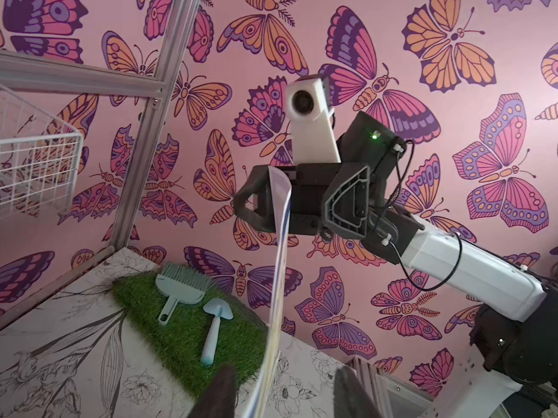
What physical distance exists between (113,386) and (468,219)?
0.78 metres

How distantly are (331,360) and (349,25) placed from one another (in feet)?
2.45

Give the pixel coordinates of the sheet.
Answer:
[280, 278]

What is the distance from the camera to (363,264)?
0.72 metres

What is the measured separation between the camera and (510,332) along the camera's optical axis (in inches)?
14.16

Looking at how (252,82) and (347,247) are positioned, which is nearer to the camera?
(252,82)

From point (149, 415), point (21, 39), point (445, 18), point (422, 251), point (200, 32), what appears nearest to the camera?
point (422, 251)

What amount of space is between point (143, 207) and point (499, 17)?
88.0 cm

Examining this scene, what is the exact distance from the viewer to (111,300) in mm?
619

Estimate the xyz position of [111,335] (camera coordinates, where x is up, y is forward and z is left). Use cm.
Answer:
(-22.8, 55.5, 32.2)

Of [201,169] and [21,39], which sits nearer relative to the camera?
[21,39]

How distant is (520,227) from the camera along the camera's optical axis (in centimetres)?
64.0

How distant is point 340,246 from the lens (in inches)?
28.22

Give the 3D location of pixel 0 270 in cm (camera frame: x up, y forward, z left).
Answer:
(-9.4, 47.3, 44.9)

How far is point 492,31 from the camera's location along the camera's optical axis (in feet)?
1.82

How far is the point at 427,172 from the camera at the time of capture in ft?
2.10

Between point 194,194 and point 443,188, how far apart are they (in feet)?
1.96

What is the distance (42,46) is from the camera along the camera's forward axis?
15.73 inches
